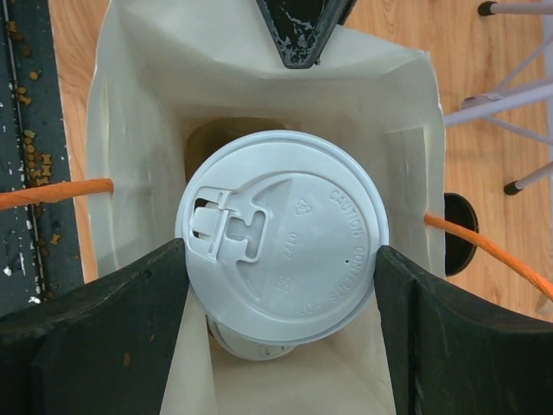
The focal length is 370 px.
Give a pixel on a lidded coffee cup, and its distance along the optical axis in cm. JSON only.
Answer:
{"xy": [280, 233], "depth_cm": 14.6}

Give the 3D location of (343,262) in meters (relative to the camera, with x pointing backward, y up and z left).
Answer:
(-0.144, -0.021, -0.026)

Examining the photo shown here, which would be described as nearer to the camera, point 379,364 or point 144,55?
point 144,55

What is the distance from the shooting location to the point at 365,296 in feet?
0.471

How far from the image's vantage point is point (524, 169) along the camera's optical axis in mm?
580

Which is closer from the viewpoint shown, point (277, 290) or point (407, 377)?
point (407, 377)

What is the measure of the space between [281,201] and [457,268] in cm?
32.1

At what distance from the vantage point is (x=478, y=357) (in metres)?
0.060

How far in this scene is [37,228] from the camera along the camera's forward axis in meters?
0.344

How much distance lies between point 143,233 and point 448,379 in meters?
0.125

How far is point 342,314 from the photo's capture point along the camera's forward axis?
0.467 ft

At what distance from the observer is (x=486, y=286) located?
55.4cm

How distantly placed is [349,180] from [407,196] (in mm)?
39

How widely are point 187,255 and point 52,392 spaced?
0.076 m

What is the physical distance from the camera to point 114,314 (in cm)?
9.0

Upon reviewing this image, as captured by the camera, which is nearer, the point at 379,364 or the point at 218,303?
the point at 218,303

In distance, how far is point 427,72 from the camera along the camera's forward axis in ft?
0.464

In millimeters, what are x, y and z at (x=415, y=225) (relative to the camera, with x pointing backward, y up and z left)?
(-160, -8, -61)
